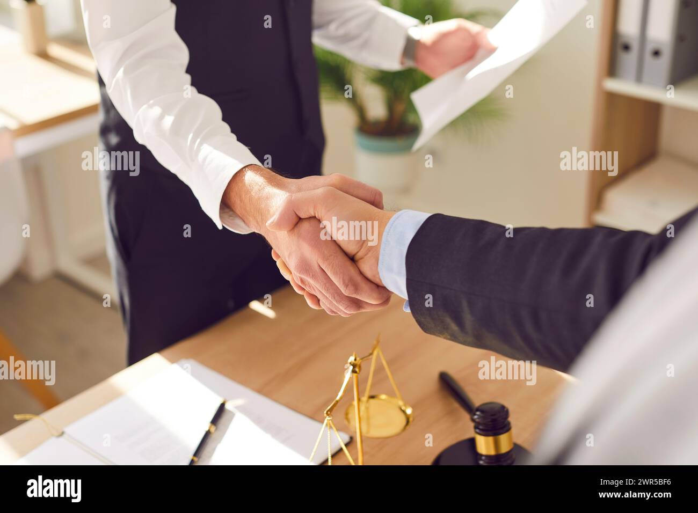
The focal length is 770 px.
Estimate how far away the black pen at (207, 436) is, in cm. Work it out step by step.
Opposite edges: (225, 401), (192, 465)
Physical size across the view ≈ 9.9 cm
Size in pixels = sqrt((225 - 192)^2 + (465 - 401)^2) = 72 px
Distance from the camera = focal length * physical size / size in pixels = 770 * 9.9 / 72 = 105.9 cm
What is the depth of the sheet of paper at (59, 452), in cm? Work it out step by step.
Opposite edges: (15, 463), (104, 464)
Physical size across the view ≈ 11.9 cm
Size in pixels = sqrt((104 - 15)^2 + (464 - 463)^2) = 89 px
Distance from the camera = focal length * physical size / size in pixels = 770 * 11.9 / 89 = 103.0 cm
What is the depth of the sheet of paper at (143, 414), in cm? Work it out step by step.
Opposite edges: (66, 431), (221, 399)
Physical size across the view ≈ 22.4 cm
Size in pixels = sqrt((221 - 66)^2 + (431 - 399)^2) = 158 px
Distance from the camera = focal length * physical size / size in pixels = 770 * 22.4 / 158 = 109.2 cm
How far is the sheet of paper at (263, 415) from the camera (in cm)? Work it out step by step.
Opposite edges: (177, 362), (326, 448)
Physical size across the view ≈ 24.4 cm
Size in pixels = sqrt((326 - 177)^2 + (448 - 362)^2) = 172 px
Distance from the camera = focal length * physical size / size in pixels = 770 * 24.4 / 172 = 109.2 cm
